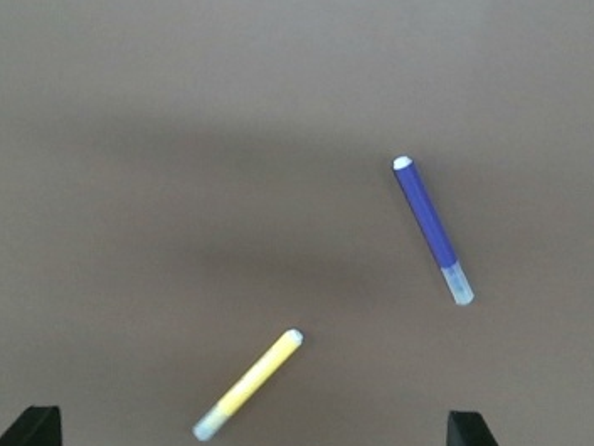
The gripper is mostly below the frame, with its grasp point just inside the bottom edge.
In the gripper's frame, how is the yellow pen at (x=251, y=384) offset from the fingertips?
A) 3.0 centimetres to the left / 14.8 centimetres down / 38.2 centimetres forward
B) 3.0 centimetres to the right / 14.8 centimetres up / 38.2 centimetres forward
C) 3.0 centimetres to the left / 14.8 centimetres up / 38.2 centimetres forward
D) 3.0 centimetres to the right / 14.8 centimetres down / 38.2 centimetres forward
A
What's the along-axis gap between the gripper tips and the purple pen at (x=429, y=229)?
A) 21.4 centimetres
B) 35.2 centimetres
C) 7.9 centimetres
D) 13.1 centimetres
B
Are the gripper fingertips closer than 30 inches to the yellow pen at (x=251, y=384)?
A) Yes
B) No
A
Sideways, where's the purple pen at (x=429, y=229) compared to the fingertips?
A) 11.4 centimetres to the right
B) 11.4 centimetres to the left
A
